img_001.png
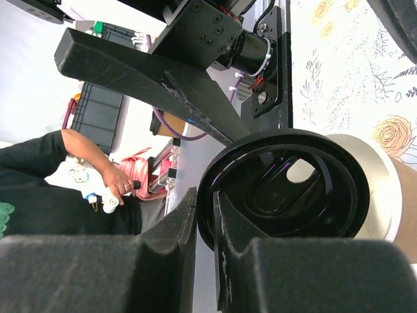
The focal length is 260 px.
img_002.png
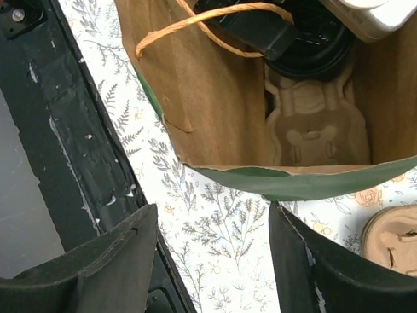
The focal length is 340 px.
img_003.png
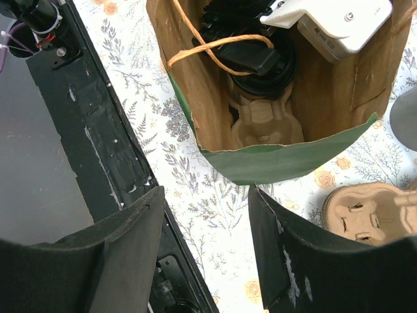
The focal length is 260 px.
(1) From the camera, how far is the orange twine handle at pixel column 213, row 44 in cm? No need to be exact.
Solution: roughly 20 centimeters
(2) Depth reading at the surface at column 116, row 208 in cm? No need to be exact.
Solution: roughly 44 centimeters
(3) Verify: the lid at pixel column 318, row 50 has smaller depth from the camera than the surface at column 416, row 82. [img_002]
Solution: no
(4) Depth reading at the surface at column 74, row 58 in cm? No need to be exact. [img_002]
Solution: roughly 48 centimeters
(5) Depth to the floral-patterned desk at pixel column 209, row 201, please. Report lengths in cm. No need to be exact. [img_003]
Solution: roughly 42 centimeters
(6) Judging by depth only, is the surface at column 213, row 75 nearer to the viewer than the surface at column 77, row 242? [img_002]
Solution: yes
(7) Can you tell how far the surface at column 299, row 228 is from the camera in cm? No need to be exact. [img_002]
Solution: roughly 11 centimeters
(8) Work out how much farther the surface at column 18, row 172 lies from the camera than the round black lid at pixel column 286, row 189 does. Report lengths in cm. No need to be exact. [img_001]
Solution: roughly 72 centimeters
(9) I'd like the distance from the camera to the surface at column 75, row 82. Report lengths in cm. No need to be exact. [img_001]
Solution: roughly 247 centimeters
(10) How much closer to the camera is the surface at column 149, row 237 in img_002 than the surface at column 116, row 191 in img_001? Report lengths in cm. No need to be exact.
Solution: 81 centimeters
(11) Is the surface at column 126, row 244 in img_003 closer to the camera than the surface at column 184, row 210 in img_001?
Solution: yes
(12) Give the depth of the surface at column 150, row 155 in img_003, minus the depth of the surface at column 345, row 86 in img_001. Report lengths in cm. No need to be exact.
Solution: 17 centimeters
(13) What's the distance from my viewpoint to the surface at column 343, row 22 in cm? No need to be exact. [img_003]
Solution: roughly 15 centimeters
